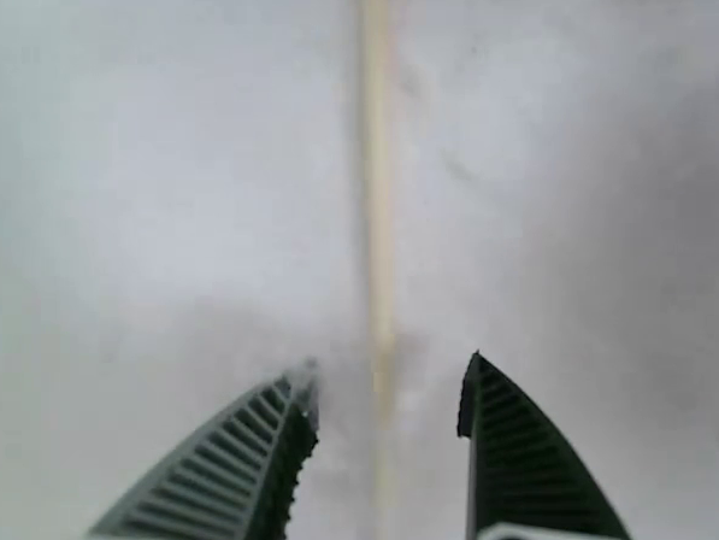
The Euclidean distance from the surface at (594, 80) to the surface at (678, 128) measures 0.9 inches.
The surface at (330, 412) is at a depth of 6.1 inches.
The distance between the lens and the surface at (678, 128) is 5.0 inches.
